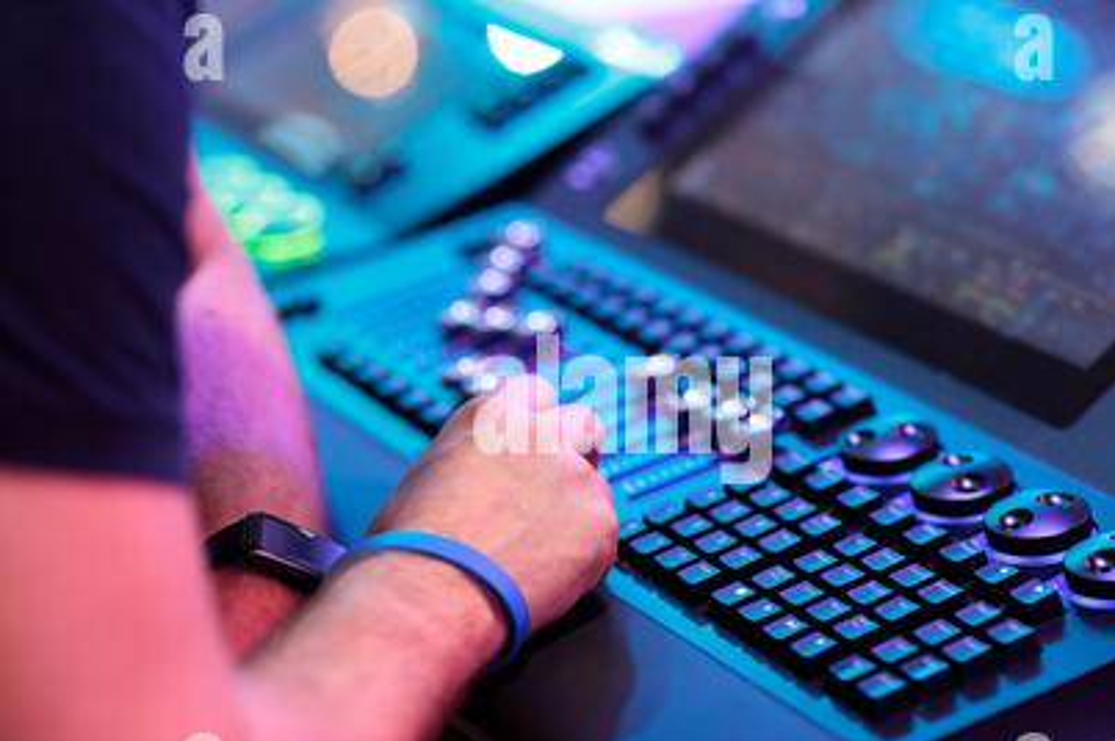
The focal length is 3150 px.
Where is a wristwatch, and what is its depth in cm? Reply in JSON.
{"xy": [275, 551], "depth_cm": 139.3}
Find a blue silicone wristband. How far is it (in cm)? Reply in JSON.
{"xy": [466, 565], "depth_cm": 132.3}
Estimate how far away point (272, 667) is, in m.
1.25
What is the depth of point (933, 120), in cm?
165.7
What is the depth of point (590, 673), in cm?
134.2
